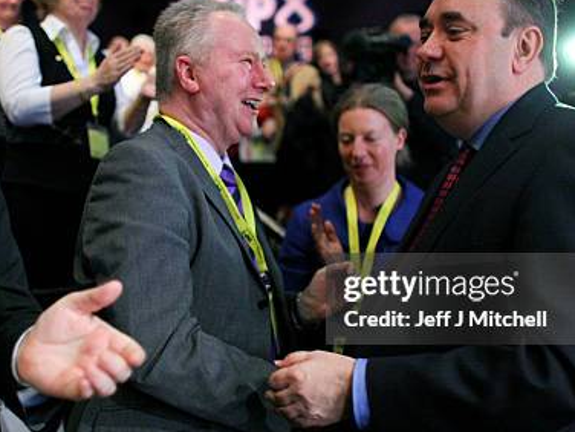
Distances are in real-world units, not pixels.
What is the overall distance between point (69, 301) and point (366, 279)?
0.97 metres

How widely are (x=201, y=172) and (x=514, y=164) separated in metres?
0.74

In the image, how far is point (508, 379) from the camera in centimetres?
151

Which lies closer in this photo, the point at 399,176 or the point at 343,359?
the point at 343,359

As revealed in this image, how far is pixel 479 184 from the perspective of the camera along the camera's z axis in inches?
66.5

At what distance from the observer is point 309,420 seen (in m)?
1.71

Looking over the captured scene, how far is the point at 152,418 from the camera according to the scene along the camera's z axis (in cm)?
180

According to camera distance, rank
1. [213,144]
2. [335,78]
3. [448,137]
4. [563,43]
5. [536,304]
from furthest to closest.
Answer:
[335,78], [448,137], [563,43], [213,144], [536,304]

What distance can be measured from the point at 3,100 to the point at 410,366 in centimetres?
204

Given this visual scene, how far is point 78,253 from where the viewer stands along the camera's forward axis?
77.4 inches

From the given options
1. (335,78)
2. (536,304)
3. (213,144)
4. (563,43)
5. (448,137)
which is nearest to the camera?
(536,304)

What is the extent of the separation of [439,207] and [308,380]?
48 centimetres

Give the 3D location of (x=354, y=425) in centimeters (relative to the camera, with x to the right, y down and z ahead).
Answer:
(13, 43, 172)

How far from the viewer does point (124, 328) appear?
172cm

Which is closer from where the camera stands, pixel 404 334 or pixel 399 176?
pixel 404 334

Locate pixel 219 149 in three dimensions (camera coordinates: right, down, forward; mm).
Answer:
(-184, -180, 2237)

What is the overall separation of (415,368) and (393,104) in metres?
1.80

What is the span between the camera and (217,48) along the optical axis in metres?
2.19

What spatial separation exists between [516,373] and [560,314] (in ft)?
0.42

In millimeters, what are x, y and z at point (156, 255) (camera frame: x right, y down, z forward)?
(-275, 82, 1738)

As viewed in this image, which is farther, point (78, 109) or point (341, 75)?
point (341, 75)

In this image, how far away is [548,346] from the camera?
1.49 metres

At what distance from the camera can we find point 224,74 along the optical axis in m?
2.17
